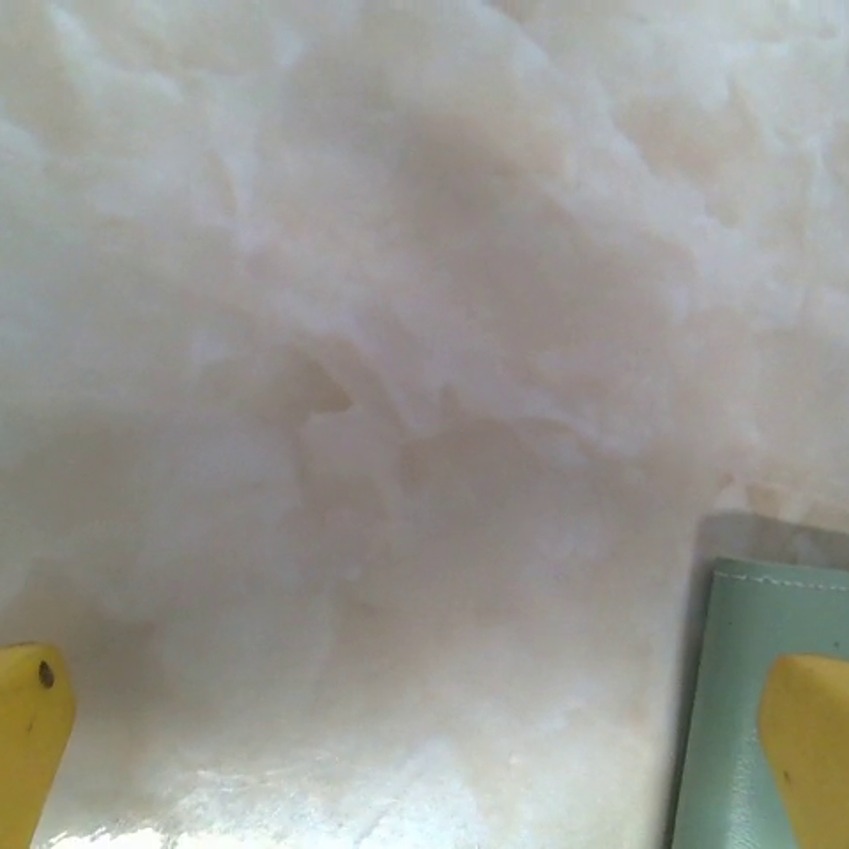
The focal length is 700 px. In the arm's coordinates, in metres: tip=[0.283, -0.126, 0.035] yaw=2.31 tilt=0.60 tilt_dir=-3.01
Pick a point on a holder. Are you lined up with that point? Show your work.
Holder: pixel (846, 611)
Going straight down, the gripper lands at: (362, 640)
Offset right in the picture ≈ 0.094 m
Offset up in the picture ≈ -0.001 m
Picture right, in the arm's axes = (cos(yaw), sin(yaw)) = (cos(2.31), sin(2.31)) = (-0.674, 0.739)
Picture up, in the arm's axes = (-sin(yaw), cos(yaw)) = (-0.739, -0.674)
Move = offset right × picture right + offset up × picture up = 0.094 × (-0.674, 0.739) + (-0.001) × (-0.739, -0.674) = (-0.063, 0.070) m
New position = tip + move = (0.283, -0.126) + (-0.063, 0.070) = (0.220, -0.056) m
Length of the move = √((-0.063)² + 0.070²) = 0.094 m
Lined up (within 0.02 m)? 0.094 ≥ 0.02, so no
